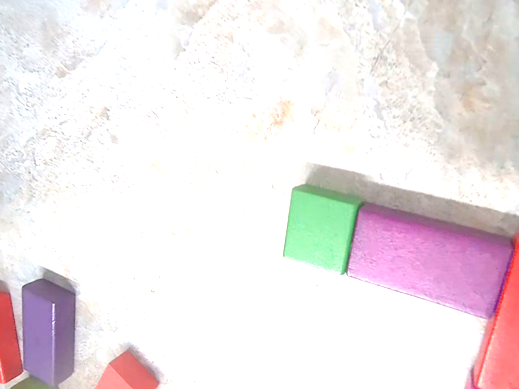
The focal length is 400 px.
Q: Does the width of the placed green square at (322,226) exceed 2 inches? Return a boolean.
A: False
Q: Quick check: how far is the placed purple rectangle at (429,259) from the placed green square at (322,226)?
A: 1.8 inches
